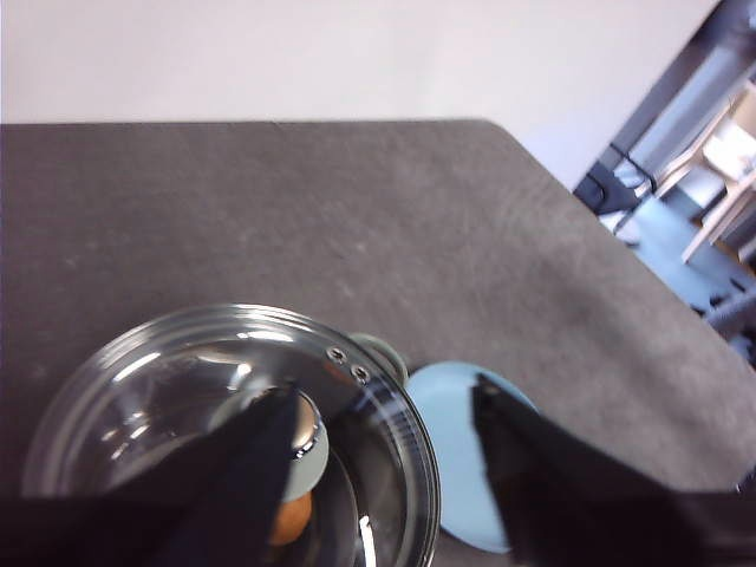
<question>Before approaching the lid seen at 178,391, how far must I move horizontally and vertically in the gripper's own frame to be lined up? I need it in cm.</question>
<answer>The in-plane displacement from the gripper axis to the lid seen at 178,391 amounts to 14.8 cm to the left and 13.4 cm down.</answer>
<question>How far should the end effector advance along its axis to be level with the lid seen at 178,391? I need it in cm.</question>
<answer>It's 21.8 cm.</answer>
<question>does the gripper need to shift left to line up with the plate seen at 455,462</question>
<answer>Nope</answer>
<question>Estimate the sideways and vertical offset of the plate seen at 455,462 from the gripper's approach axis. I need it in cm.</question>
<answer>It's 6.9 cm to the right and 28.7 cm down in the gripper's frame.</answer>
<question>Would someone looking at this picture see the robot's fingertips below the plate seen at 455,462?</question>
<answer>Nope.</answer>
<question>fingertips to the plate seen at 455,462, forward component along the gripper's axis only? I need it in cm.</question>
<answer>33.1 cm.</answer>
